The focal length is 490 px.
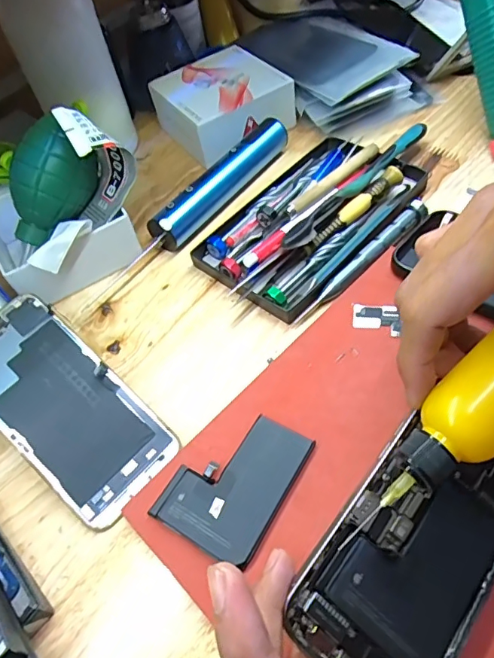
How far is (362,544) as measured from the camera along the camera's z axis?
20.6cm

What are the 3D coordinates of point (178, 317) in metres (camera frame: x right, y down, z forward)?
(-0.049, -0.008, 0.352)

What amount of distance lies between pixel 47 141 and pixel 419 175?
283mm

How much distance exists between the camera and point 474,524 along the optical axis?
222mm

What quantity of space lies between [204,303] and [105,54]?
9.52 inches

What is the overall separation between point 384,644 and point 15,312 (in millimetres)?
265

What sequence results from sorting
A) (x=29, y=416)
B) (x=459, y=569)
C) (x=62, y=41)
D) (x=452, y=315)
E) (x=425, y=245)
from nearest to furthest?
(x=452, y=315)
(x=459, y=569)
(x=425, y=245)
(x=29, y=416)
(x=62, y=41)

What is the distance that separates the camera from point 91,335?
351mm

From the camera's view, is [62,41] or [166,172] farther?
[166,172]

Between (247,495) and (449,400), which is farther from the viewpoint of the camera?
(247,495)

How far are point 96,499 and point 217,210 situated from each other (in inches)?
9.72

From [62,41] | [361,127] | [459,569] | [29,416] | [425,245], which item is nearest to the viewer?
[459,569]

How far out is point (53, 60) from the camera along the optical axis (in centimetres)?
40.2

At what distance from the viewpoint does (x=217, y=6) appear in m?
0.53

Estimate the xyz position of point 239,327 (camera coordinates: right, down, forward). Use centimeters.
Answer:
(-0.5, -0.1, 33.9)

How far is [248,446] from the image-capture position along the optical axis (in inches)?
10.71

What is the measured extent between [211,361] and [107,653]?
0.548 feet

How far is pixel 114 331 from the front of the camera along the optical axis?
1.152 feet

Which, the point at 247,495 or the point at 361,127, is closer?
the point at 247,495

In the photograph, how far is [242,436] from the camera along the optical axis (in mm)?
276

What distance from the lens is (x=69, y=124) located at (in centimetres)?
33.1

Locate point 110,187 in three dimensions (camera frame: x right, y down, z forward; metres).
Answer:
(-0.105, -0.109, 0.377)

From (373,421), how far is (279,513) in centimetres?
7.3
